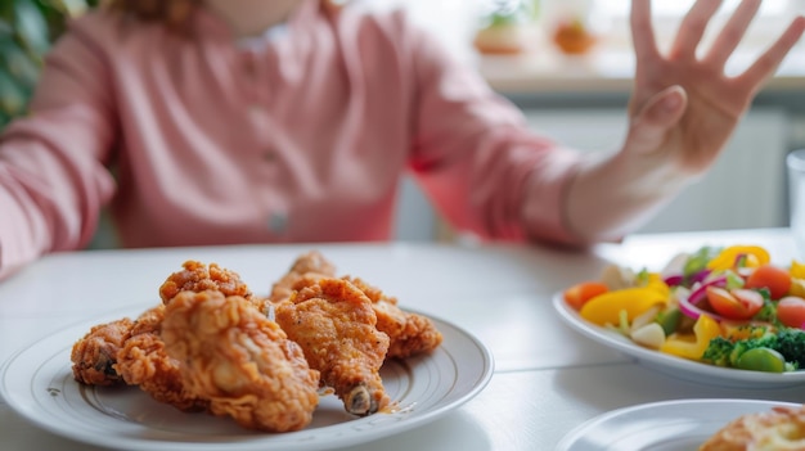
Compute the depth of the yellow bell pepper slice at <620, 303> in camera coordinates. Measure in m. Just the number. 0.759
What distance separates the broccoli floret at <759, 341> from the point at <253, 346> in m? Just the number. 0.267
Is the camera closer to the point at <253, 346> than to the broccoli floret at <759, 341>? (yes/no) Yes
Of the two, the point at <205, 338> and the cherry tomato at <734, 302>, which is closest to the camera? point at <205, 338>
